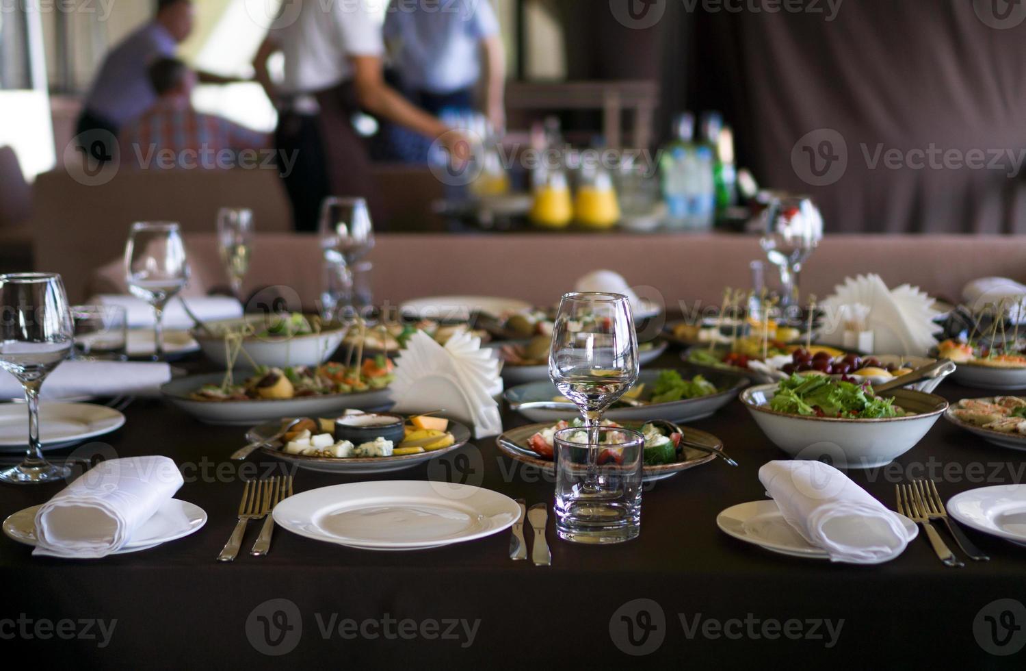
The small white saucer at (775, 529), the appetizer plate at (397, 515): bigger?
Options: the appetizer plate | the small white saucer
the appetizer plate
Sanity check: how long is the salad bowl at (670, 411) really? A rough figure will do.
1 ft
